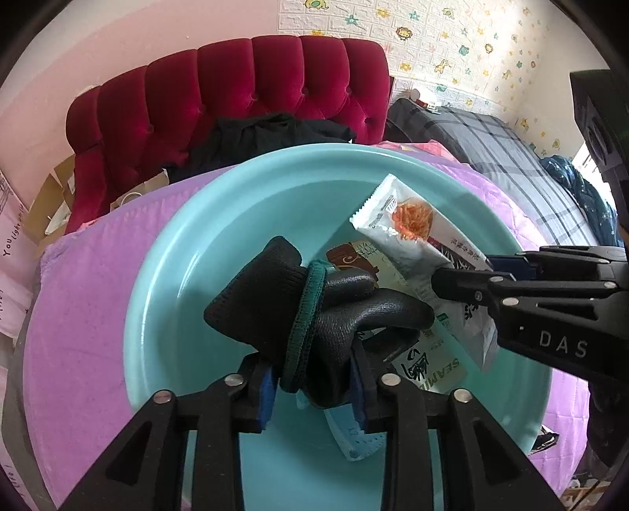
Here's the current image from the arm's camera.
The distance between the camera and the point at 416,238 comes out to 5.4 inches.
Subtracting the depth of the point at 240,429 from that of the point at 465,332 gives 2.6 inches.
In the comparison between the point at 285,381 and the point at 281,66, the closer to the camera is the point at 285,381.
